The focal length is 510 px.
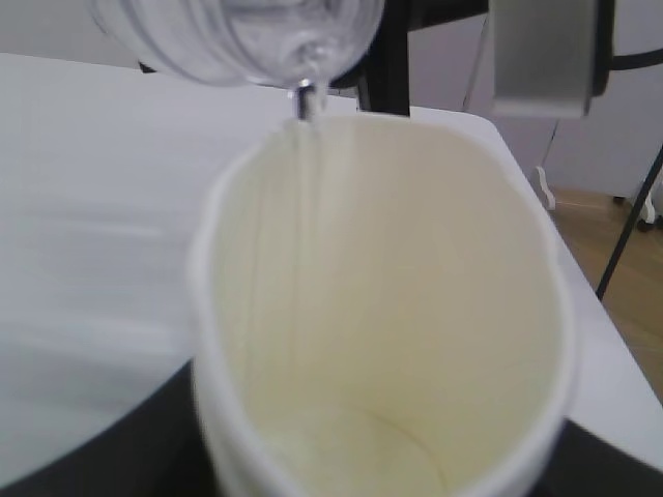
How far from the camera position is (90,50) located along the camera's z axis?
64.7 cm

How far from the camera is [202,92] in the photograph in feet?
1.529

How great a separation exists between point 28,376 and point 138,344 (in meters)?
0.038

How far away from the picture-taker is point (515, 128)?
4.903ft

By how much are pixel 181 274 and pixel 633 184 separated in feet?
5.838

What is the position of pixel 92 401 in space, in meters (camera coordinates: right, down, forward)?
(-0.082, 0.058, 0.177)

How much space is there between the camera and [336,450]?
154 millimetres

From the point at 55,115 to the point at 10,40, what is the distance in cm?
34.8

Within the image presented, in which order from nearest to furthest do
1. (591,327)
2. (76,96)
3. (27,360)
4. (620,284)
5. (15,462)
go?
1. (15,462)
2. (27,360)
3. (591,327)
4. (76,96)
5. (620,284)

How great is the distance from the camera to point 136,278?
0.235m

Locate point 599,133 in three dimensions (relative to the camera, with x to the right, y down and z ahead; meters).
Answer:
(0.804, -0.296, 1.544)

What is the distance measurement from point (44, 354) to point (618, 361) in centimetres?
23.4

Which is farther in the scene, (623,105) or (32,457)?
(623,105)

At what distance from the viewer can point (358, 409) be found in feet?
0.544

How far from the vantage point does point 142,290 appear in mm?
228

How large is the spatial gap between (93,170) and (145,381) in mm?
178

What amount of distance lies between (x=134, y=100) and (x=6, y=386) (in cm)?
30.0

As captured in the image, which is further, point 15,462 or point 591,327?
point 591,327

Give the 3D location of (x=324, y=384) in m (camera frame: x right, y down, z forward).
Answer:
(-0.002, 0.050, 0.167)

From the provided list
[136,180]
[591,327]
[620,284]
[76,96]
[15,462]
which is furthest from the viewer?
[620,284]

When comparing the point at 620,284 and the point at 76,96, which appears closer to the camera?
the point at 76,96

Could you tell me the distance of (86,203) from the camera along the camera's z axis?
28.4cm

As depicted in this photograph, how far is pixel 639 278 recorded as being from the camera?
1.390 meters
